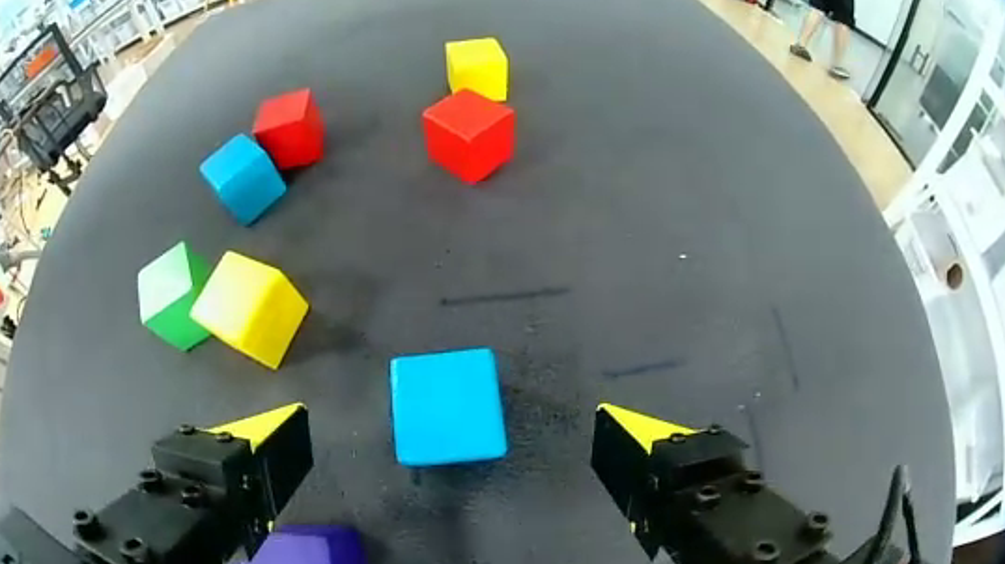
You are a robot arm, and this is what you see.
**Question:** Not the length, the width: how wide is the blue cube located at <445, 404>, in mm?
**Answer:** 31 millimetres.

**Question:** what is distance of the blue cube located at <445, 404> to the camera
[mm]
**Answer:** 104 millimetres.

